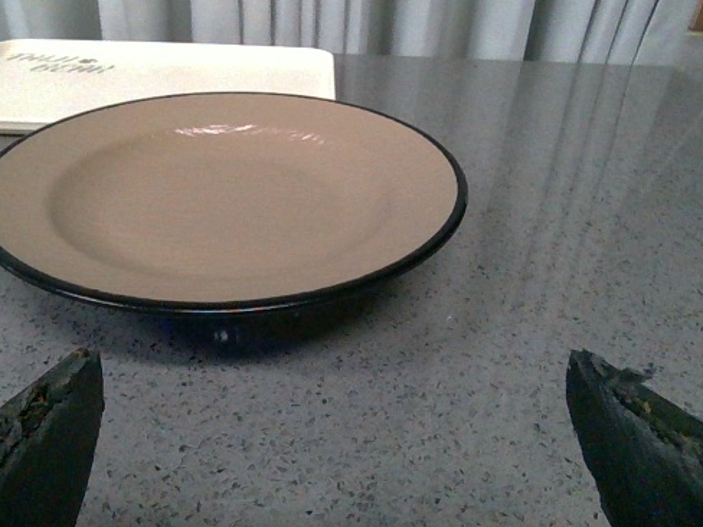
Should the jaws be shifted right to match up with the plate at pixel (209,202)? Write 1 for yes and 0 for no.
0
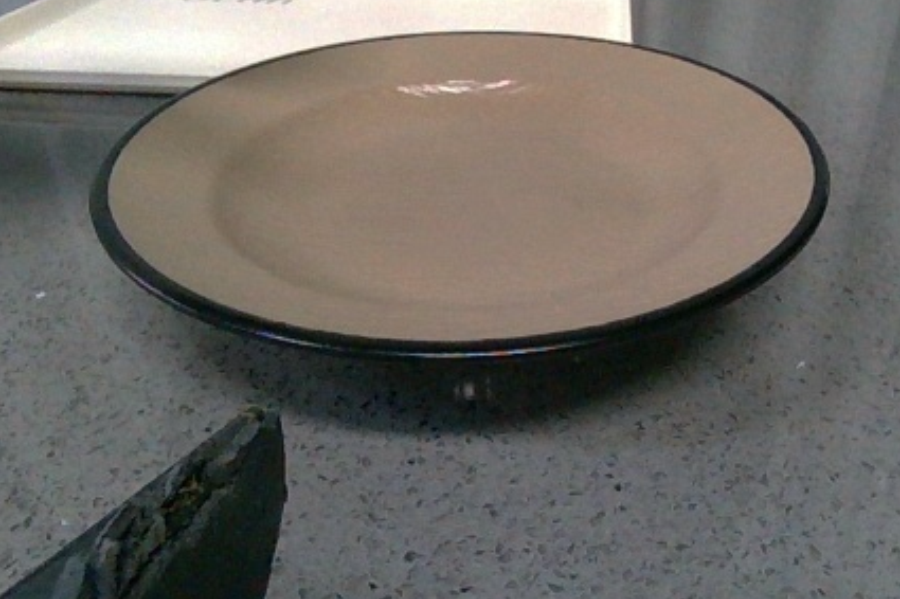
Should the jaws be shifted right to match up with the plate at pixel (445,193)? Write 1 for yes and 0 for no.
0
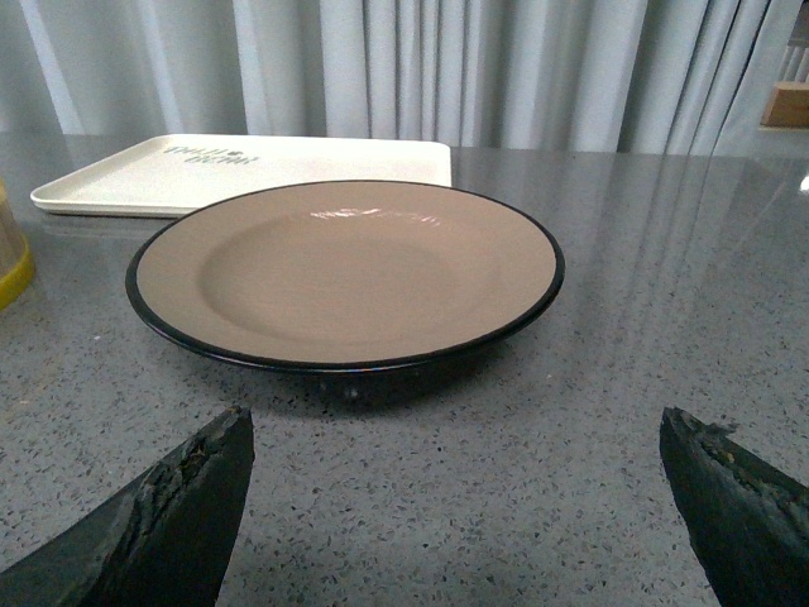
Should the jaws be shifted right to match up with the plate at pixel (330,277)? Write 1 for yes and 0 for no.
0
